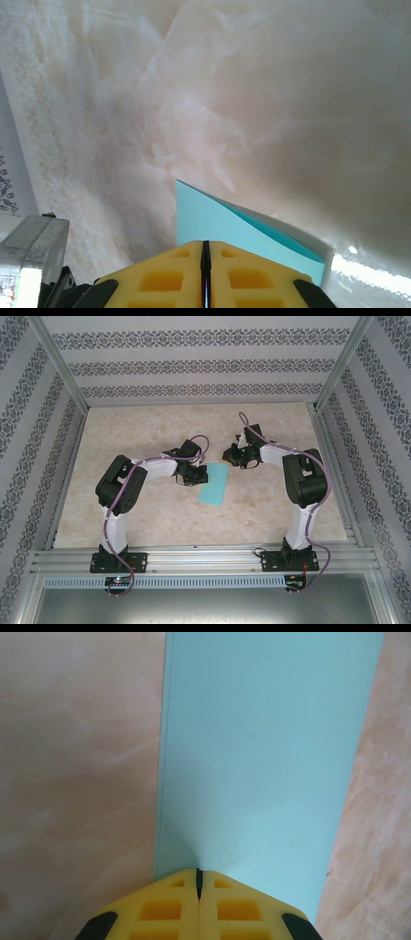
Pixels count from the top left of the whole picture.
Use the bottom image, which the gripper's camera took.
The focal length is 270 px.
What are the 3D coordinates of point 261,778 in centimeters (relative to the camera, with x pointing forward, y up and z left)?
(10.0, 0.3, -2.1)

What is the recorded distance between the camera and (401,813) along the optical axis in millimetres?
193

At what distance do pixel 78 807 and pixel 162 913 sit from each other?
0.037m

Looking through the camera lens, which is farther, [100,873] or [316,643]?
[316,643]

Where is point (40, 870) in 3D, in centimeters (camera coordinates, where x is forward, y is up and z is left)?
(6.4, -2.1, 4.1)

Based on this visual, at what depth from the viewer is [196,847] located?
9.1 cm

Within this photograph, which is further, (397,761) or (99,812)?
(397,761)

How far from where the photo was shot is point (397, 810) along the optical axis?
188 millimetres

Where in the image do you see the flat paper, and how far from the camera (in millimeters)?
(269, 758), 100 millimeters

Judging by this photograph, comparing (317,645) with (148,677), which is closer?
(148,677)

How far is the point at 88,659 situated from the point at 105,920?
59 millimetres

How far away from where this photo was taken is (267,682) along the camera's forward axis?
8.9 cm

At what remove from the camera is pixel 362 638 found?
112 mm

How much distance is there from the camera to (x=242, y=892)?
7.4cm

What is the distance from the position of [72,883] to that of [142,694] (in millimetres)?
53

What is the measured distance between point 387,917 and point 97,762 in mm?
294

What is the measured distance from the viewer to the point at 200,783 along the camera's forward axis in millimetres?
85

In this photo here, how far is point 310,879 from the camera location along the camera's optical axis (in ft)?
0.471
